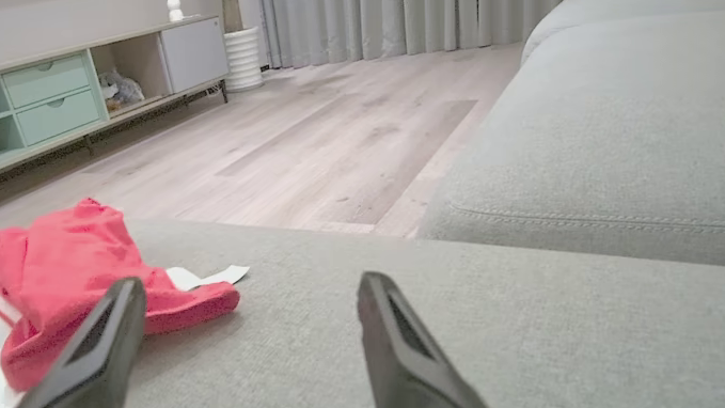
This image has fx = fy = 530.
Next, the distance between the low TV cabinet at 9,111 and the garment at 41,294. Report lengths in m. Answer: 2.04
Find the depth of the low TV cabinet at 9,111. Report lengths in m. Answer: 1.86
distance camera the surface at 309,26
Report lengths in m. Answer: 3.98
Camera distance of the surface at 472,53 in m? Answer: 3.44
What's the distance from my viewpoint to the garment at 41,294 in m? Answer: 0.26
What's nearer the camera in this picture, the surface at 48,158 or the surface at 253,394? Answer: surface at 253,394
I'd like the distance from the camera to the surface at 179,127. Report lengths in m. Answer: 2.72
